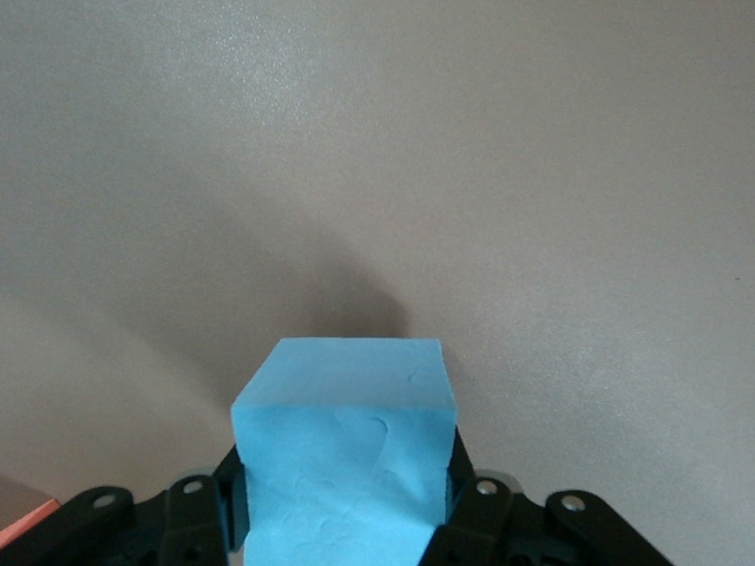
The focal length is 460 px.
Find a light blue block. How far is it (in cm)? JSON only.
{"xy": [345, 421], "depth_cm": 12.1}
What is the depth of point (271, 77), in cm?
18.2
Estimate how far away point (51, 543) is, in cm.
9.3
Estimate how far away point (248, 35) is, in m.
0.179
